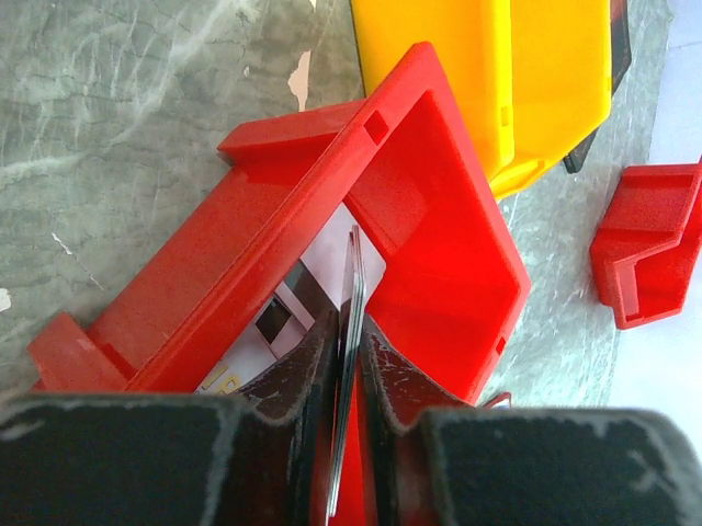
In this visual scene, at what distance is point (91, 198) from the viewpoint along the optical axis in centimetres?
13.7

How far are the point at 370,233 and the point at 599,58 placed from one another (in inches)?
5.87

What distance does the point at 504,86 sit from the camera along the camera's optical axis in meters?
0.153

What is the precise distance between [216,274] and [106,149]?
6.2 cm

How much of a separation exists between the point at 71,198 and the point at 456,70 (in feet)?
0.467

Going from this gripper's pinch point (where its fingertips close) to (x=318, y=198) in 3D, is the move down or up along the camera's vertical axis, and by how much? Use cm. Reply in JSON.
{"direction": "up", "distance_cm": 3.5}

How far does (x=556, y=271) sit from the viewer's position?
41.4 centimetres

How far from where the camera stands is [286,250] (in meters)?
0.099

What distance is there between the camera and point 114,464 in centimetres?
3.1

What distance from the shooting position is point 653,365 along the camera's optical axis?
24.04 inches

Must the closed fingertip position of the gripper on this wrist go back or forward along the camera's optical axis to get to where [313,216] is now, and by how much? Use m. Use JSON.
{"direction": "back", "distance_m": 0.047}

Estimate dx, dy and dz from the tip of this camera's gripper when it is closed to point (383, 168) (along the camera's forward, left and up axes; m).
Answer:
(0.016, -0.012, 0.056)

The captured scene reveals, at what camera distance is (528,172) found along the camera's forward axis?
257 mm

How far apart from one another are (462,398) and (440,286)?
56 millimetres

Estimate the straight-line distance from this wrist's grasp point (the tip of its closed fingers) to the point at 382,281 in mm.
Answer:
82

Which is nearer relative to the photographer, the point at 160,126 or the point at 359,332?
the point at 359,332

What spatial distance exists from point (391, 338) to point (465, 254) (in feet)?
0.177

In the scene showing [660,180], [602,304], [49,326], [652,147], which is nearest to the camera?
[49,326]

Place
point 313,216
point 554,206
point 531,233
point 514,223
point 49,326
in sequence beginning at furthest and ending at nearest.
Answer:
point 554,206
point 531,233
point 514,223
point 49,326
point 313,216

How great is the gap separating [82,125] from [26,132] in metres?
0.015

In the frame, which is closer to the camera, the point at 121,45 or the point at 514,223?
the point at 121,45

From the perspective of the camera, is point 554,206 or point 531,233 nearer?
point 531,233

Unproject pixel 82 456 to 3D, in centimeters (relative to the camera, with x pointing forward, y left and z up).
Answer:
(3.1, 1.9, -1.4)

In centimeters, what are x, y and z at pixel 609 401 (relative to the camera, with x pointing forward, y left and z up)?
(62.5, -38.1, -20.0)

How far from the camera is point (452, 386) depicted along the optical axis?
17.3 cm

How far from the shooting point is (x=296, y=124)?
0.449 ft

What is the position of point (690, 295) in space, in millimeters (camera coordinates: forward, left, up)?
(589, -472, -41)
